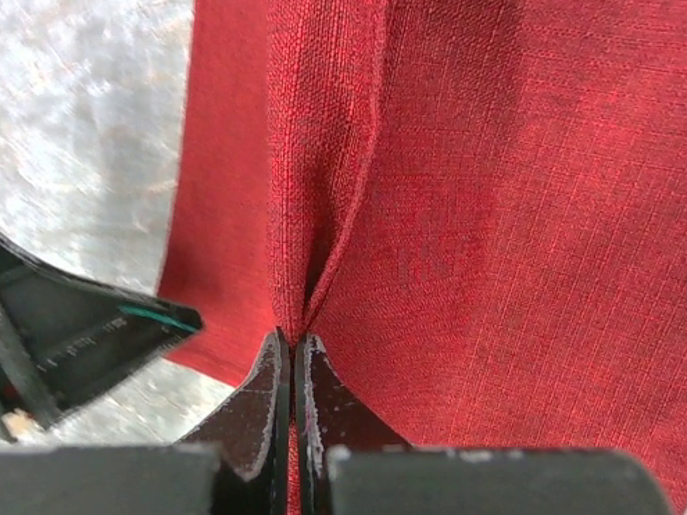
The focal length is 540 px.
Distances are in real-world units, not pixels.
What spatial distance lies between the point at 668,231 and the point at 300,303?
5.04 inches

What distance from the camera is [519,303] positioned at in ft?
0.650

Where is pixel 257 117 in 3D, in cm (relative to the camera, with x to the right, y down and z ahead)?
(-4.2, -6.8, 26.4)

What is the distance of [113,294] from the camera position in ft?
0.770

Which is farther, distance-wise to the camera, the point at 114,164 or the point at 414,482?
the point at 114,164

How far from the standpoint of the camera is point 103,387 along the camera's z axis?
0.227 m

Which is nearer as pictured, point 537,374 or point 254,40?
point 537,374

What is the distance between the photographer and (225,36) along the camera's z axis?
25.9cm

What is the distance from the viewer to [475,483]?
0.110 feet

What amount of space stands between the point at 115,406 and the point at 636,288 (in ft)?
0.974

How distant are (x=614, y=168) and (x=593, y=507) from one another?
7.07 inches

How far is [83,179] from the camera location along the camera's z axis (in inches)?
12.52

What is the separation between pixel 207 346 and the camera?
0.297m

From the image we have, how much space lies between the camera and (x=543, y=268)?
0.196 meters

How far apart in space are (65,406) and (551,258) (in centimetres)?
19.8

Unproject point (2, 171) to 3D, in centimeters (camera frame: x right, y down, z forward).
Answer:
(-22.8, -5.8, 34.6)

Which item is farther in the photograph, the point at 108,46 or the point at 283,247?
the point at 108,46
